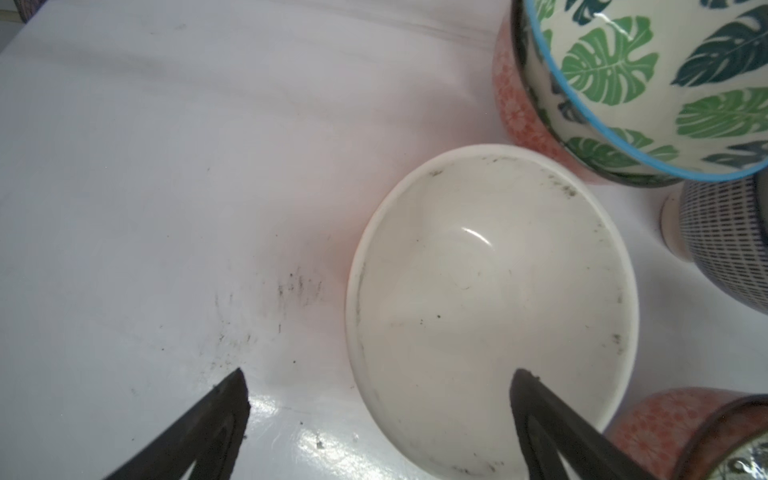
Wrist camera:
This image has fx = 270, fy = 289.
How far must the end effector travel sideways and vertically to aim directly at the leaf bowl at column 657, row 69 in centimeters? right by 14.6, up by 9.7
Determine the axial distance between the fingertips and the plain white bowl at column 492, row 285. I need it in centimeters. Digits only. 6.3
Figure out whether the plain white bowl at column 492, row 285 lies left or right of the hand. right
